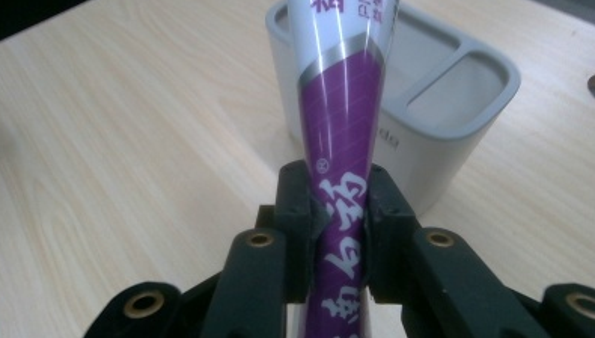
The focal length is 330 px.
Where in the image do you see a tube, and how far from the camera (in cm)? (347, 119), 8.1 centimetres
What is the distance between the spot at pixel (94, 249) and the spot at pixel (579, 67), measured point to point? 47.1 centimetres or so.
